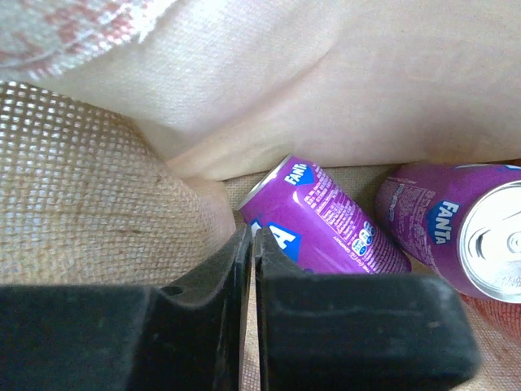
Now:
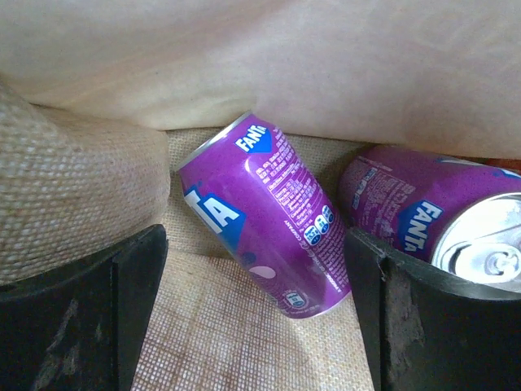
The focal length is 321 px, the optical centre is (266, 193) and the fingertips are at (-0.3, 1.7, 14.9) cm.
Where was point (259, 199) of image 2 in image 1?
[310, 222]
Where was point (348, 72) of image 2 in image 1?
[363, 110]
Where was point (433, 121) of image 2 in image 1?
[446, 136]
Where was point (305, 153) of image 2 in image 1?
[341, 181]
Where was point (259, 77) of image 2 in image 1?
[294, 126]
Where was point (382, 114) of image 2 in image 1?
[399, 138]
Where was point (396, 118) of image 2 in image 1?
[413, 139]
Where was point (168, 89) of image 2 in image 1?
[227, 147]
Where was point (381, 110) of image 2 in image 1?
[397, 134]
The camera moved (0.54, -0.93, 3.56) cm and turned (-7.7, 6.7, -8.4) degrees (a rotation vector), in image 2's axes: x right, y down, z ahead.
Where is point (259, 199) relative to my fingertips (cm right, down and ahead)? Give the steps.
In image 1: (310, 222)
Lens distortion: small
Without the rotation = (310, 222) rotated by (7.7, -6.7, 8.4) degrees = (271, 182)
Disparity in y = 182 − 199 = -17 px
Pixels from centre = 182 − 193 = -11 px
Depth = (focal length × move down − pixels from centre × move ahead) / disparity = (321 × (-0.93) − (-11) × 3.56) / (-17) = (-298.53 − (-39.16)) / (-17) = -259.37 / (-17) = 15.3 cm
Right of the camera = (x − centre x) × depth / focal length = (259 − 266) × 15.3 / 321 = -0.3 cm
Down from the camera = (y − centre y) × depth / focal length = (199 − 193) × 15.3 / 321 = 0.3 cm
Offset = (right, down, depth) − fingertips = (-0.3, 0.3, 15.3) − (-0.3, 1.7, 14.9) = (0.0, -1.4, 0.4) cm
Would the fingertips close on that exact spot? maybe
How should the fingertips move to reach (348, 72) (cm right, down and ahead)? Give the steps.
In image 1: (363, 110)
Lens distortion: small
Without the rotation = (363, 110) rotated by (7.7, -6.7, 8.4) degrees = (341, 78)
Disparity in x = 341 − 348 = -7 px, too small to triangulate
Estimated depth ≈ 14.4 cm
Right of the camera = (x − centre x) × depth / focal length = (348 − 266) × 14.4 / 321 = 3.7 cm
Down from the camera = (y − centre y) × depth / focal length = (72 − 193) × 14.4 / 321 = -5.4 cm
Offset = (right, down, depth) − fingertips = (3.7, -5.4, 14.4) − (-0.3, 1.7, 14.9) = (4.0, -7.1, -0.5) cm
Would the fingertips close on that exact spot? no
